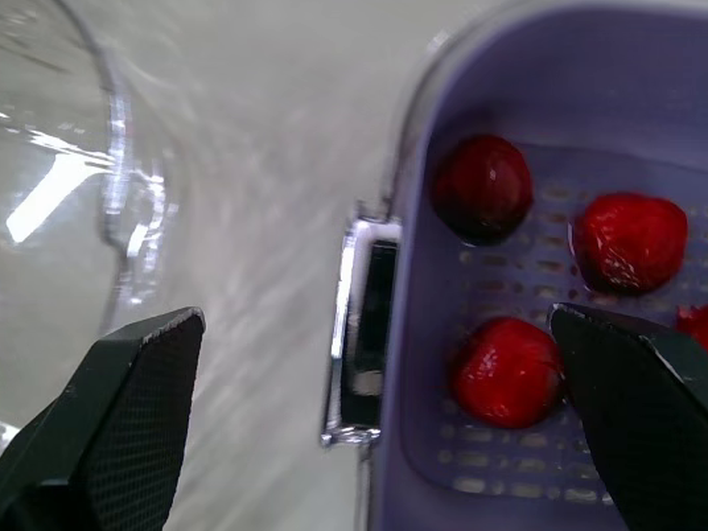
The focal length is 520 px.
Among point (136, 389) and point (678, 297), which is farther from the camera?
point (678, 297)

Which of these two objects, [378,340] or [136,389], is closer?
[136,389]

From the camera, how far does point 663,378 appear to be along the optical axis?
0.229 ft

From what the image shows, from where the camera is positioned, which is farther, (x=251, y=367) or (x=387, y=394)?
(x=251, y=367)

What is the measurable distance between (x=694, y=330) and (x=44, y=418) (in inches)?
6.64

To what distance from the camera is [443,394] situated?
16.1 centimetres

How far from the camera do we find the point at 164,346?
0.079 meters

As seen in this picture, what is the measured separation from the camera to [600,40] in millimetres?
112

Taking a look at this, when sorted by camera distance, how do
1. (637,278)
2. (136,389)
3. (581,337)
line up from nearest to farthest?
(136,389) < (581,337) < (637,278)

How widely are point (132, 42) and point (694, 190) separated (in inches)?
7.40

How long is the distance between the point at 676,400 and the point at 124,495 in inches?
2.82

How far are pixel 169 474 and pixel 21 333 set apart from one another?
12.2cm

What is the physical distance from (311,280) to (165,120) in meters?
0.073

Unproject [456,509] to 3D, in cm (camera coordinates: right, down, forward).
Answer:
(3.1, 7.4, 15.6)

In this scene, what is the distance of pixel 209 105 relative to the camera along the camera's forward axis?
0.572ft

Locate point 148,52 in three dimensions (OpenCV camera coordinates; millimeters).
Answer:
(-70, -73, 174)

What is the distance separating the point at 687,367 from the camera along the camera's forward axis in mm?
69

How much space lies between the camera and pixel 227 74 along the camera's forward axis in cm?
17.5

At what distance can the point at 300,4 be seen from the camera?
0.178 m

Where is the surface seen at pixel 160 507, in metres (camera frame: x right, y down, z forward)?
(-0.029, 0.036, 0.074)

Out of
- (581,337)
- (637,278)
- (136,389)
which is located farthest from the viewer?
(637,278)

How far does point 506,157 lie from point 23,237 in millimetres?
158

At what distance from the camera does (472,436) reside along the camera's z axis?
16.1 cm
